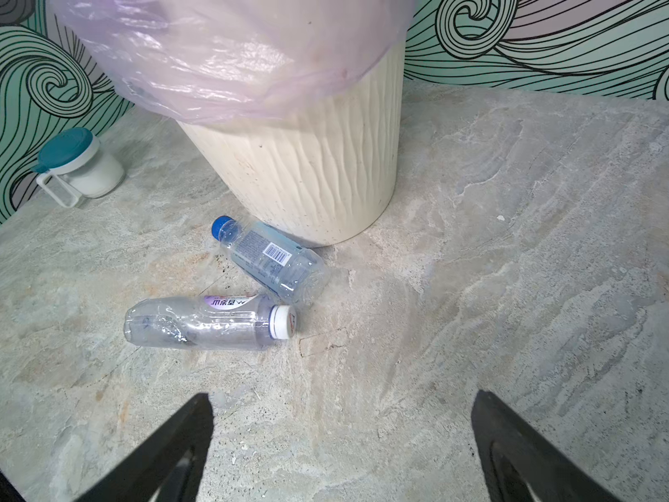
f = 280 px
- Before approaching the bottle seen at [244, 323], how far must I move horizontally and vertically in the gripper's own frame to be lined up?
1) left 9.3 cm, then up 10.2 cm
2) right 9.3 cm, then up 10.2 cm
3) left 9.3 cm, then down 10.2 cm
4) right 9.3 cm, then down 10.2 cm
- 3
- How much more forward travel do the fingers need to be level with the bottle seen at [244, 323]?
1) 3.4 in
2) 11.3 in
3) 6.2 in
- 3
